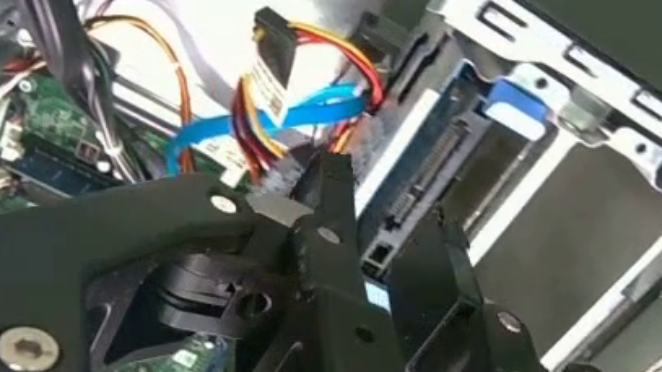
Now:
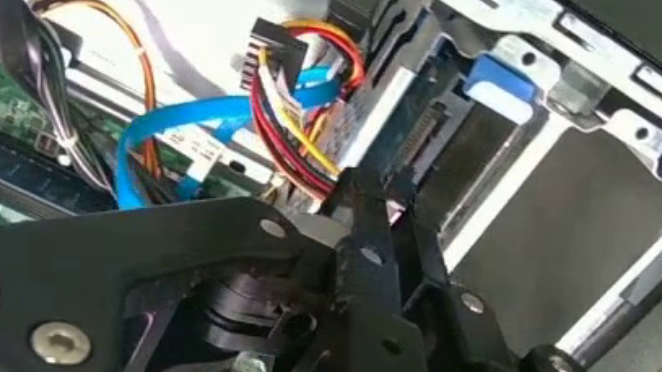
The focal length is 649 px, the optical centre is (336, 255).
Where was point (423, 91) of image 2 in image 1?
[445, 108]
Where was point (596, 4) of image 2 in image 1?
[602, 41]
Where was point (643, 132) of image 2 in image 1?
[642, 147]
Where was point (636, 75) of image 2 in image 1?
[636, 99]
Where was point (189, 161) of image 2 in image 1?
[222, 169]
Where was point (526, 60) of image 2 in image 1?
[539, 85]
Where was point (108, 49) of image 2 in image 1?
[143, 63]
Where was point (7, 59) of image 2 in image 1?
[66, 76]
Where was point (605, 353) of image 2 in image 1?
[608, 344]
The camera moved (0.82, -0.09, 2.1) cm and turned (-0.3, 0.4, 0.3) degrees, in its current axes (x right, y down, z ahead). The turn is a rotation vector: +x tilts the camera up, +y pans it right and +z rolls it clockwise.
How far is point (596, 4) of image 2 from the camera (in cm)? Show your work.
Same point in image 1: (602, 41)
Lens distortion: small
Corrected for the turn = (602, 41) rotated by (0.3, -0.4, -0.3) degrees = (596, 36)
Disparity in y = 36 − 4 = 32 px
Pixels from centre = 36 − 255 = -219 px
Depth = (focal length × move down − pixels from centre × move ahead) ÷ disparity = (649 × (-0.09) − (-219) × 2.1) ÷ 32 = (-58.41 − (-459.9)) ÷ 32 = 401.49 ÷ 32 = 12.5 cm
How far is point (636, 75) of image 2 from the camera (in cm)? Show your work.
Same point in image 1: (636, 99)
Lens distortion: small
Corrected for the turn = (636, 99) rotated by (0.3, -0.4, -0.3) degrees = (630, 94)
Disparity in y = 94 − 75 = 19 px
Pixels from centre = 94 − 255 = -161 px
Depth = (focal length × move down − pixels from centre × move ahead) ÷ disparity = (649 × (-0.09) − (-161) × 2.1) ÷ 19 = (-58.41 − (-338.1)) ÷ 19 = 279.69 ÷ 19 = 14.7 cm
